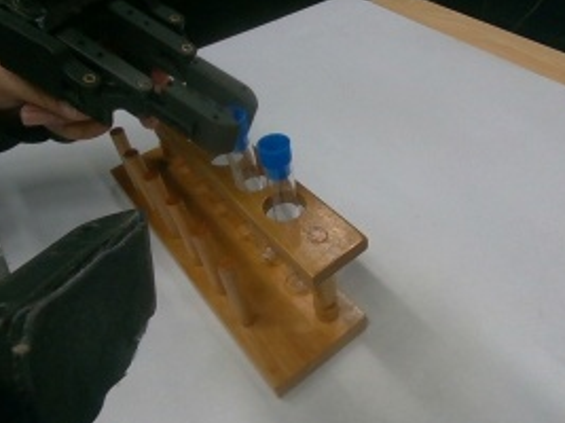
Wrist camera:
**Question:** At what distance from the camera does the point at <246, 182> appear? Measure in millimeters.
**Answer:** 257 millimeters

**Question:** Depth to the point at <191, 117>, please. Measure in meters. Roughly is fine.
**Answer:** 0.22 meters

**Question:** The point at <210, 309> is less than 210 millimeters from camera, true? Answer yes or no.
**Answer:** no

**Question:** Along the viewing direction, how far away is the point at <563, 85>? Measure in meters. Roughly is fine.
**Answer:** 0.43 meters

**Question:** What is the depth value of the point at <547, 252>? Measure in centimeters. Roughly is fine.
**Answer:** 30 centimeters

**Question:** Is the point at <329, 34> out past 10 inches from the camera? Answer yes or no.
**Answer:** yes

